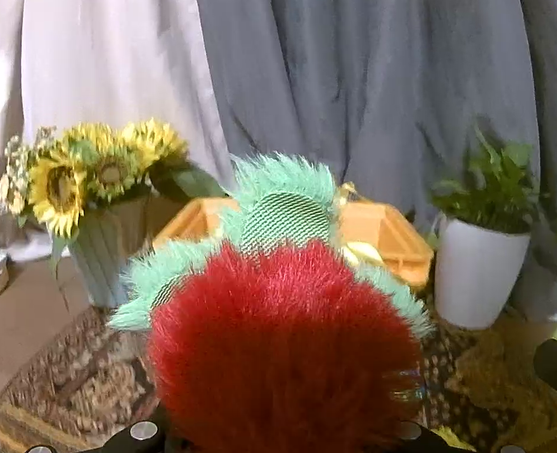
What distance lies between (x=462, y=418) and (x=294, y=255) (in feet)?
1.132

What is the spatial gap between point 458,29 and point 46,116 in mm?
712

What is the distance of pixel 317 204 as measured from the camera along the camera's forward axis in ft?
0.294

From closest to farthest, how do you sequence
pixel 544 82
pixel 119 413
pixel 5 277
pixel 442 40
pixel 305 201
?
pixel 305 201
pixel 119 413
pixel 544 82
pixel 442 40
pixel 5 277

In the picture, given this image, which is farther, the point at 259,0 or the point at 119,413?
the point at 259,0

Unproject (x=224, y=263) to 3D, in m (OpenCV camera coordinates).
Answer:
(-0.012, 0.008, 0.081)

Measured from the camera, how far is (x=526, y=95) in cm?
42.2

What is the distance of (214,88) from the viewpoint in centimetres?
61.9

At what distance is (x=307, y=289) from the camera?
7.9 centimetres

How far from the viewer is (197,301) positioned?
0.076 m

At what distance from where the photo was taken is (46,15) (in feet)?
1.581

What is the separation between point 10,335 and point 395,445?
561 mm

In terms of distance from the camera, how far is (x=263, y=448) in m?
0.065

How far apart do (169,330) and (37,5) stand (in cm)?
74.0

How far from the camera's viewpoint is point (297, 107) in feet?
1.806

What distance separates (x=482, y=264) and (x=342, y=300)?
0.426 metres

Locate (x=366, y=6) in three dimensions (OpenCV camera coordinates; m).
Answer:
(0.134, -0.345, 0.474)

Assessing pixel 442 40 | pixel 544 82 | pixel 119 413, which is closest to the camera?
pixel 119 413

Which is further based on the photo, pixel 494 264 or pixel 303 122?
pixel 303 122

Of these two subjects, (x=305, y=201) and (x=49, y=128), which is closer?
(x=305, y=201)

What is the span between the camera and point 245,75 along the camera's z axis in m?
0.529

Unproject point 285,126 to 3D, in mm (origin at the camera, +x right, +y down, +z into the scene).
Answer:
(11, -155, 547)

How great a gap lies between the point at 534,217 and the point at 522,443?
11.72 inches
